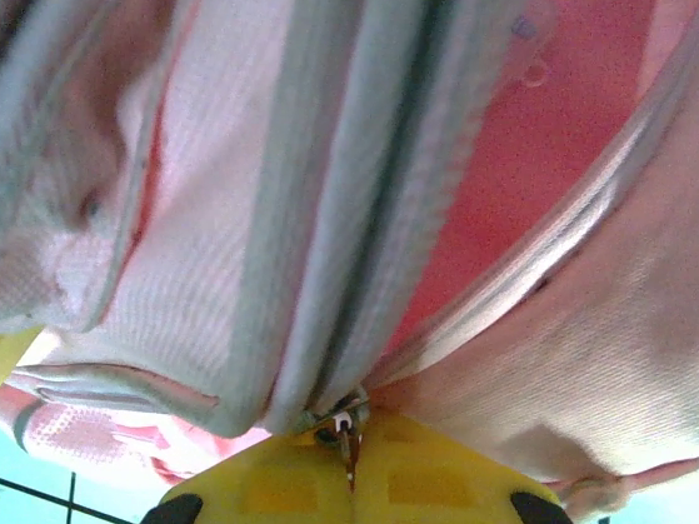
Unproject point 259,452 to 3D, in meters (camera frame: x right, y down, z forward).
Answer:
(-0.014, 0.029, 0.075)

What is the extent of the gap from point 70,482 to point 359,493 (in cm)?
32.6

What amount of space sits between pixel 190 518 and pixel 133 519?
28.2 cm

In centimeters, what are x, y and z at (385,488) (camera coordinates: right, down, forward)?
(0.5, 3.0, 6.6)

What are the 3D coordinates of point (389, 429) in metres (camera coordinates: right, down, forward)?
(0.007, 0.028, 0.082)

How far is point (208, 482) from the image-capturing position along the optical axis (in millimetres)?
67

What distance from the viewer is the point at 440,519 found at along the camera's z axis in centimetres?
5.9

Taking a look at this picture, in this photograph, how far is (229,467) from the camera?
0.233ft

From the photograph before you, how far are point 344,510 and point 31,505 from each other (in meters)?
0.361

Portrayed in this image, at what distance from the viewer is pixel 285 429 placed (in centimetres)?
8.1

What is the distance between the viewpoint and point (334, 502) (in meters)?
0.062

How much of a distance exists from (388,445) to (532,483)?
0.070ft

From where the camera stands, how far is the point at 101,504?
0.982 feet

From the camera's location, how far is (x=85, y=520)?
0.994 feet

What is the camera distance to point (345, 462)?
2.85 inches

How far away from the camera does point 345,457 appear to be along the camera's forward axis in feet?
0.242
